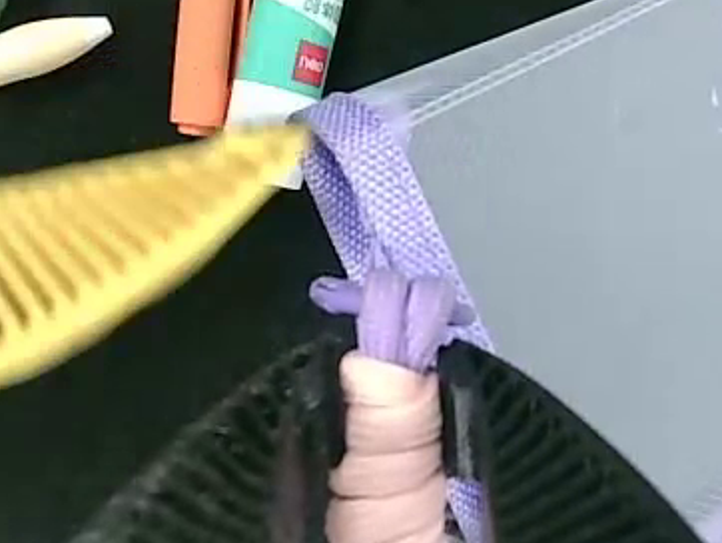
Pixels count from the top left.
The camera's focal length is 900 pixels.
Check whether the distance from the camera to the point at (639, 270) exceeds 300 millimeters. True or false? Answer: False
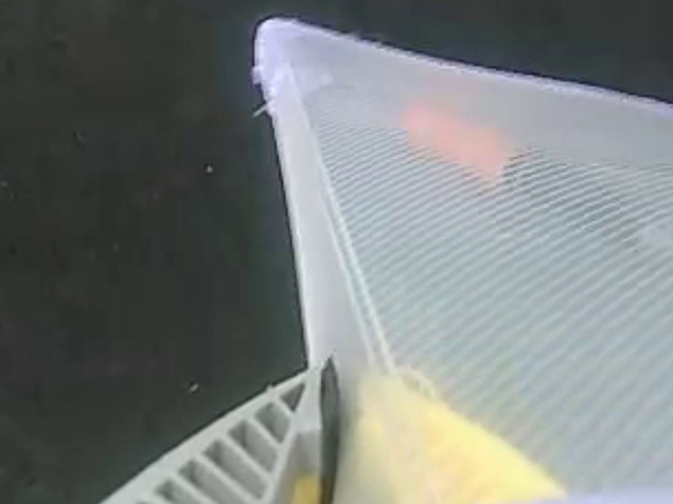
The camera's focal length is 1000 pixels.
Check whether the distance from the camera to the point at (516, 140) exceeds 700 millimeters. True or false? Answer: False
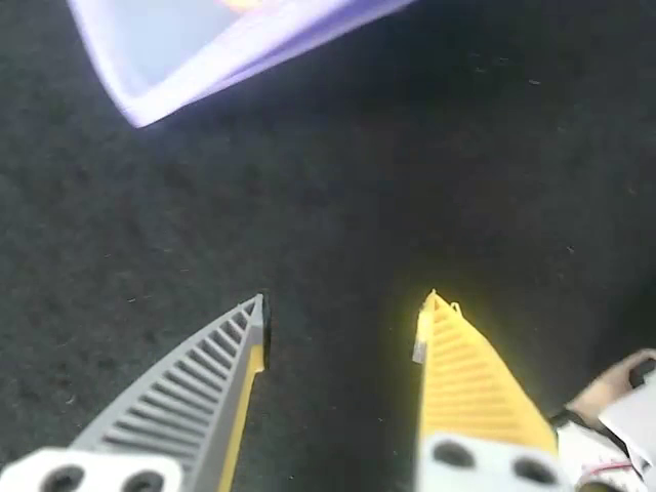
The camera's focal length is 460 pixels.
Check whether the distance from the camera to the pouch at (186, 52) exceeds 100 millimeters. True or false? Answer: True
